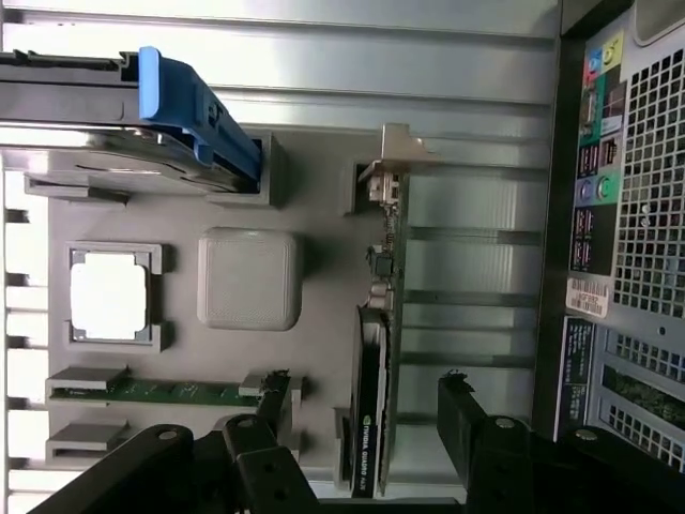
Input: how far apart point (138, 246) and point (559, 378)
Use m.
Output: Approximately 0.263m
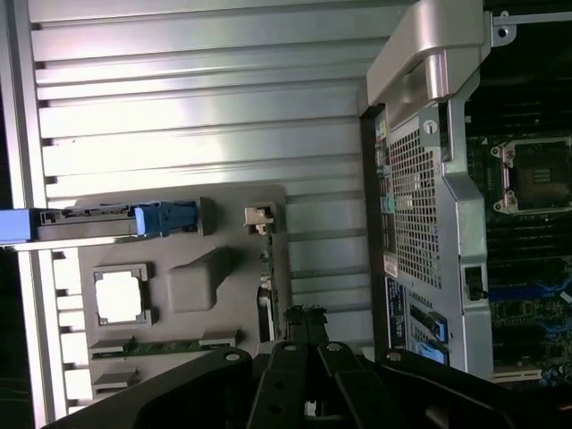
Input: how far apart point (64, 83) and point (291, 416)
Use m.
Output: Approximately 0.418m
